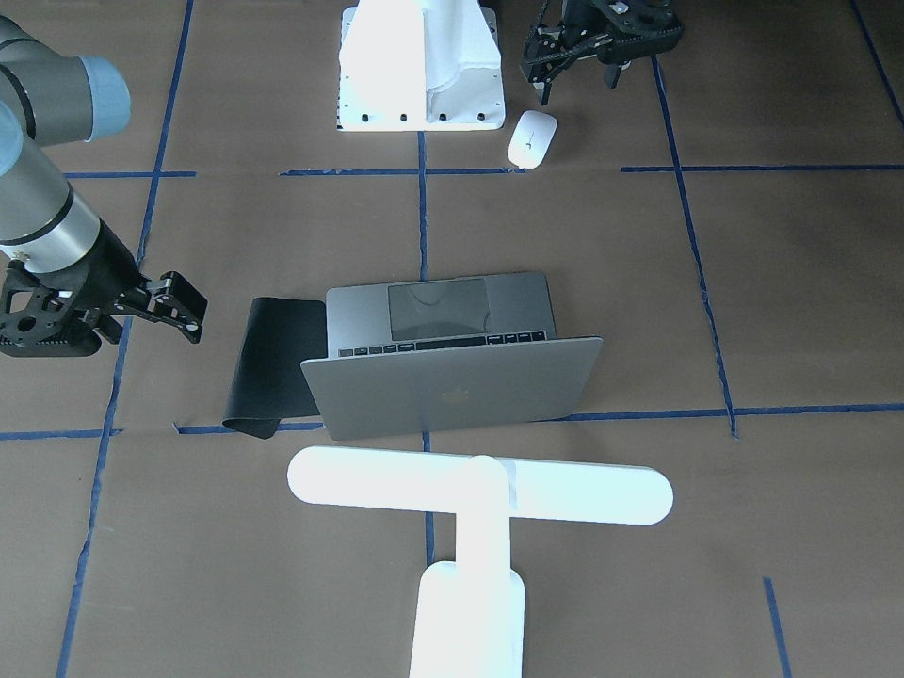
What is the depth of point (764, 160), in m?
1.035
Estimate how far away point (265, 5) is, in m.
1.128
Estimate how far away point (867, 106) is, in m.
1.092
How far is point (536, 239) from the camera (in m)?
0.959
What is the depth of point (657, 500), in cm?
46.3
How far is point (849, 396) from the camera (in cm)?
87.9
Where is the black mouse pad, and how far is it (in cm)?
(269, 385), 83.8 cm
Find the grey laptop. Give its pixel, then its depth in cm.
(404, 360), 65.1 cm
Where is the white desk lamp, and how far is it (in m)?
(469, 618), 0.423 m
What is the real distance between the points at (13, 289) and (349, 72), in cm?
58.7
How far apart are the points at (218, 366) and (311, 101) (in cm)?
46.8
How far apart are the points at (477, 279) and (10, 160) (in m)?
0.565
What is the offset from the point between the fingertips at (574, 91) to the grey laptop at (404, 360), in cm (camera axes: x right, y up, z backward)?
-19.3, -32.4, 14.1
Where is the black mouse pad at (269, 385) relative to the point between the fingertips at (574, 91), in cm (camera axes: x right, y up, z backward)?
-38.6, -36.1, -4.6
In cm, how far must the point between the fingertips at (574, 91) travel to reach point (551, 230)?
22.3
